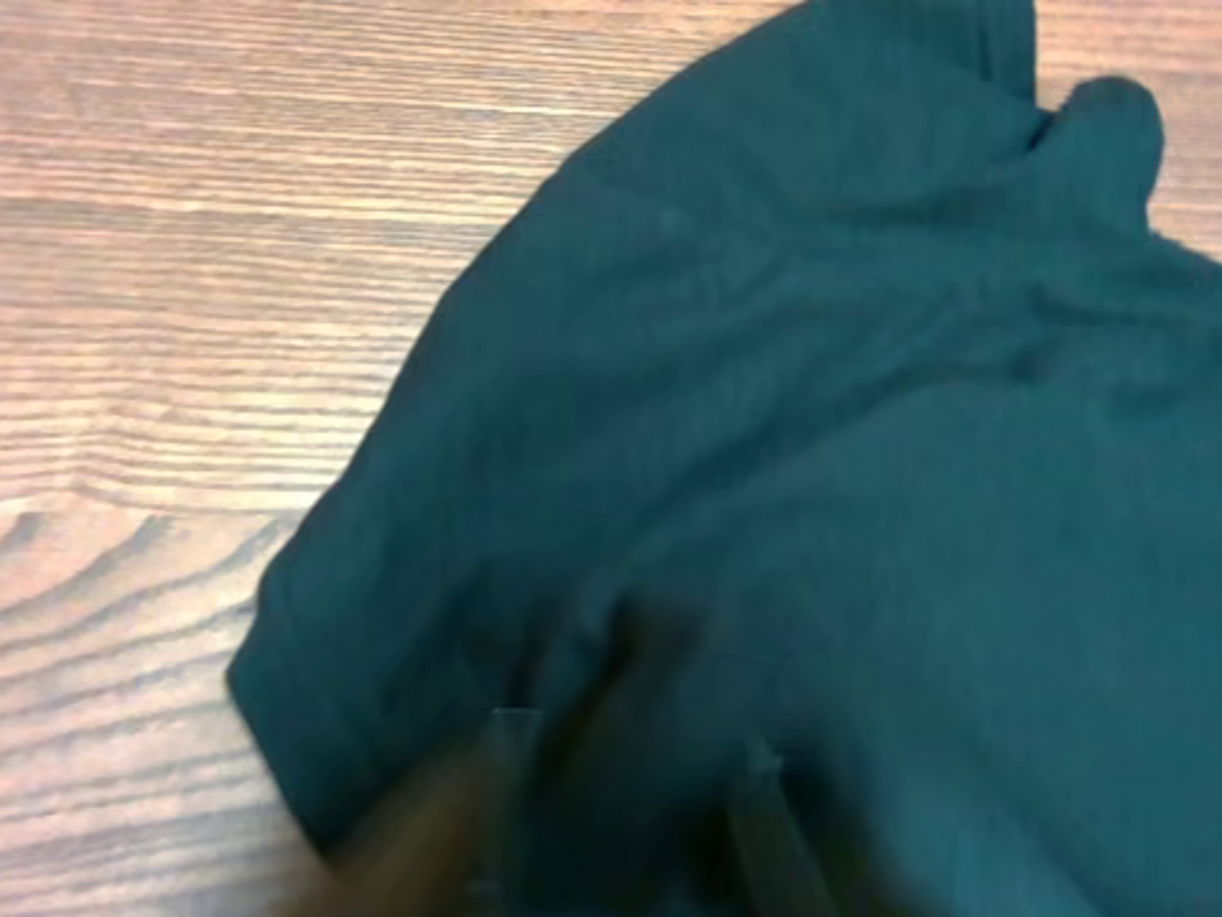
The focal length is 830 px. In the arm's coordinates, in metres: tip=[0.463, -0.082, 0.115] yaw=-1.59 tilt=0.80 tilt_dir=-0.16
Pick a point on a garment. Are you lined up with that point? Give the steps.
Garment: pixel (874, 475)
Spot straight below the gripper: (554, 750)
Gap right in the picture: about 0.088 m
Gap up in the picture: about 0.076 m
Picture right, in the arm's axes = (cos(yaw), sin(yaw)) = (cos(-1.59), sin(-1.59)) = (-0.019, -1.000)
Picture up, in the arm's axes = (-sin(yaw), cos(yaw)) = (1.000, -0.019)
Move = gap right * picture right + gap up * picture up = 0.088 * (-0.019, -1.000) + 0.076 * (1.000, -0.019) = (0.074, -0.089) m
Goal = tip + move = (0.463, -0.082) + (0.074, -0.089) = (0.537, -0.171) m
Distance to move = sqrt(0.074^2 + (-0.089)^2) = 0.116 m
Lined up (within 0.02 m)? 0.116 >= 0.02, so no
